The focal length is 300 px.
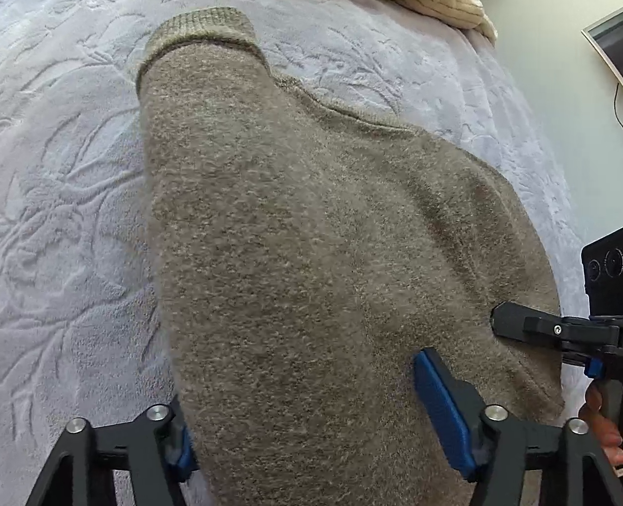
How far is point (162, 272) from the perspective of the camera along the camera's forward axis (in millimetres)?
78

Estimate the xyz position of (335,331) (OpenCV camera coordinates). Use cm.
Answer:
(0.7, 2.4, 8.9)

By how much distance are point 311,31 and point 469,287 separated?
232mm

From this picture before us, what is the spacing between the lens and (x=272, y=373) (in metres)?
0.08

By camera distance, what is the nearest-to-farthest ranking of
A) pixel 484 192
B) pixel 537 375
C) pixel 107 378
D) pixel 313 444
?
1. pixel 313 444
2. pixel 107 378
3. pixel 537 375
4. pixel 484 192

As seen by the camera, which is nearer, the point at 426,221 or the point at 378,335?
the point at 378,335

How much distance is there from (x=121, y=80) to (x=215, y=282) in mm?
157

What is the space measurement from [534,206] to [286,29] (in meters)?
0.31

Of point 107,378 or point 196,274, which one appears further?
point 107,378

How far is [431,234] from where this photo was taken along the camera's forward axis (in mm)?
155

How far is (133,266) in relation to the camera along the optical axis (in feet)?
0.41

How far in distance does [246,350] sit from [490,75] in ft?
1.81

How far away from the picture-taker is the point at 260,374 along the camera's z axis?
0.07 metres

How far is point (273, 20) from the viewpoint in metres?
0.19

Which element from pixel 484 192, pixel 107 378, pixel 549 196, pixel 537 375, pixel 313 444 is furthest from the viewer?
pixel 549 196

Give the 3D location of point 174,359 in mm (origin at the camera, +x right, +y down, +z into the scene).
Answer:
(-37, 28, 72)

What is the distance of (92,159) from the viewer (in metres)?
0.13

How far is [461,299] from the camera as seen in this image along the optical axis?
0.14 meters

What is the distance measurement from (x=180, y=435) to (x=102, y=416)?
7.7 centimetres

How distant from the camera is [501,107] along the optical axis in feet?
1.16

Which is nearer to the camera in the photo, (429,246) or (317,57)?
(429,246)

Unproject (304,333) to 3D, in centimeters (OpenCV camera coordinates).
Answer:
(-0.2, 2.2, 8.3)

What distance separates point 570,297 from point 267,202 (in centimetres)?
37.7
